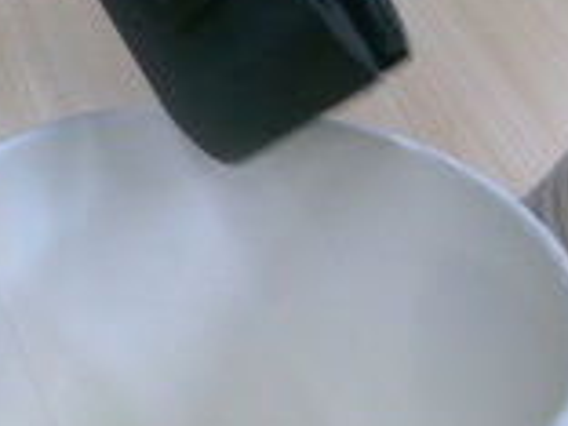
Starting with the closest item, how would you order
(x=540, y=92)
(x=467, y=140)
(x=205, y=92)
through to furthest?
(x=205, y=92) < (x=467, y=140) < (x=540, y=92)

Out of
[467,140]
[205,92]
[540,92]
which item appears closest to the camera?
[205,92]

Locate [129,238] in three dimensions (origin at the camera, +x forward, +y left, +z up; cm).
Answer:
(9.2, 1.8, -0.3)

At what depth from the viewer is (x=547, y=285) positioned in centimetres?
8.1

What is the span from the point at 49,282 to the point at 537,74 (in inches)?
11.25

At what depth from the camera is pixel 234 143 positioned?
0.084 metres

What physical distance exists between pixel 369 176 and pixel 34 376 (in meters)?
0.045

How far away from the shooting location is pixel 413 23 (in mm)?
334

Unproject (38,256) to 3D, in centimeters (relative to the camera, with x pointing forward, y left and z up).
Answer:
(8.6, 2.8, -0.5)

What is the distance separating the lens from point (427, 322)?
0.090m

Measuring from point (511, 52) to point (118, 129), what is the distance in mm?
279

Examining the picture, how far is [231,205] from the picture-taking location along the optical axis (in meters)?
0.095

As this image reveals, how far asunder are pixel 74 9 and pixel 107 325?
8.29 inches

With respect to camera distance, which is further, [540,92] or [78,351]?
[540,92]

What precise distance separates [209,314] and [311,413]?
0.018m

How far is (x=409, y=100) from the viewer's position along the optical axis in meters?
0.305

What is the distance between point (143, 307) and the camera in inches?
3.74

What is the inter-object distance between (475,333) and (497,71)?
0.858 ft

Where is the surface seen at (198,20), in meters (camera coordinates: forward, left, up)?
(0.094, 0.010, 0.023)

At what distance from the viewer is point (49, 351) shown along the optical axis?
0.296 ft

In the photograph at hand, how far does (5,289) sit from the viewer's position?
0.084 metres

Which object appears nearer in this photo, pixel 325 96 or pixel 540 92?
pixel 325 96

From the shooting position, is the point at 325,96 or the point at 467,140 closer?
the point at 325,96
